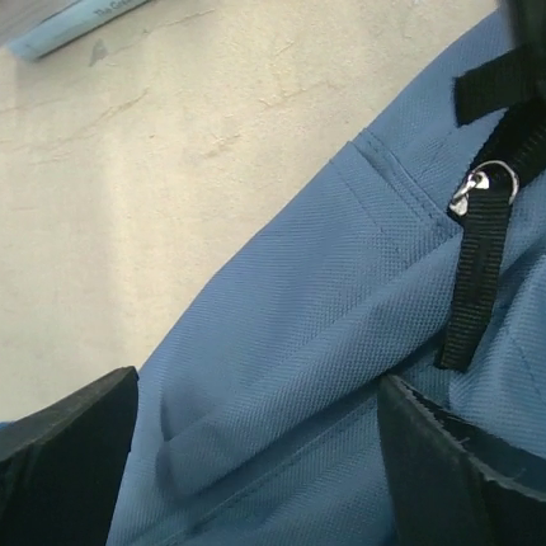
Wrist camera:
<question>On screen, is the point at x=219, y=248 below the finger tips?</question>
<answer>No.</answer>
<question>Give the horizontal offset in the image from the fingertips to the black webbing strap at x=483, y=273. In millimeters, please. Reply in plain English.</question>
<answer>Seen from the wrist camera, the black webbing strap at x=483, y=273 is offset from the fingertips by 55 millimeters right.</answer>
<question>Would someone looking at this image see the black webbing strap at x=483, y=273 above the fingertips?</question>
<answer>Yes.</answer>
